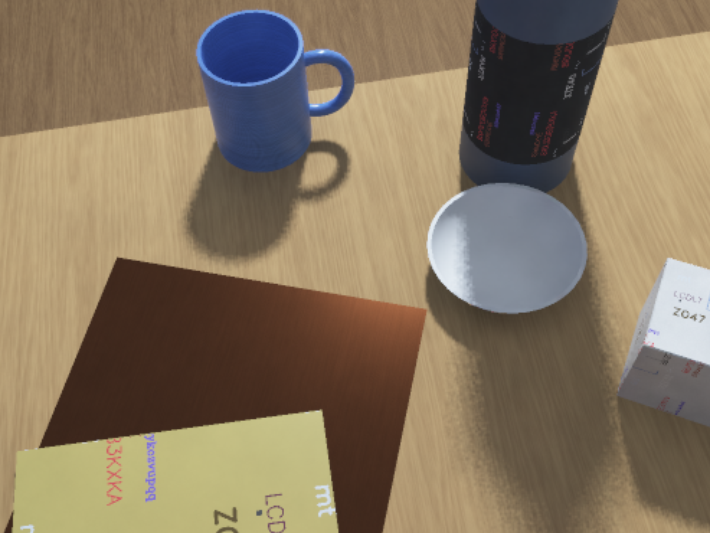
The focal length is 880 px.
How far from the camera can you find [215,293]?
0.649 meters

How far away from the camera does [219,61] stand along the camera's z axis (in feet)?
2.266

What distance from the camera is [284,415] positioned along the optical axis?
23.03 inches

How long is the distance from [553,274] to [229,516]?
0.284m

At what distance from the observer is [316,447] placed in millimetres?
571

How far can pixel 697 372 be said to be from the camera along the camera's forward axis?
0.538 m

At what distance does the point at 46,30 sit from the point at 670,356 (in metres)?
1.659

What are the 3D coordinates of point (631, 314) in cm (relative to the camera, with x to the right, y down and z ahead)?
(19.3, 3.4, 63.0)

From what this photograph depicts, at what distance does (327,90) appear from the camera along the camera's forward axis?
75.6 cm

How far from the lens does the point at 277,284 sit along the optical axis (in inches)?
25.64

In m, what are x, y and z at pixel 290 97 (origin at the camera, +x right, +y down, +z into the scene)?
(-0.048, -0.125, 0.656)

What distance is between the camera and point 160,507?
1.809ft

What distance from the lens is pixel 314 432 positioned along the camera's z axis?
0.577 meters

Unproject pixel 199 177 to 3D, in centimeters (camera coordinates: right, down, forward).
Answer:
(-12.5, -7.1, 70.9)

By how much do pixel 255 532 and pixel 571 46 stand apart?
0.359 m
